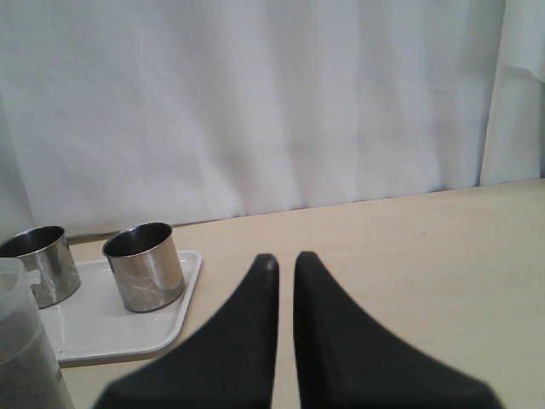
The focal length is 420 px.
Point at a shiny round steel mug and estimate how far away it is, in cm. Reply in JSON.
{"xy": [145, 291], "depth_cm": 50.2}
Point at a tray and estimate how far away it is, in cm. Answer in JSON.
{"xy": [91, 325], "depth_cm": 49.9}
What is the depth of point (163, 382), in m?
0.056
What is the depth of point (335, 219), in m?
0.686
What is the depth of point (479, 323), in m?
0.426
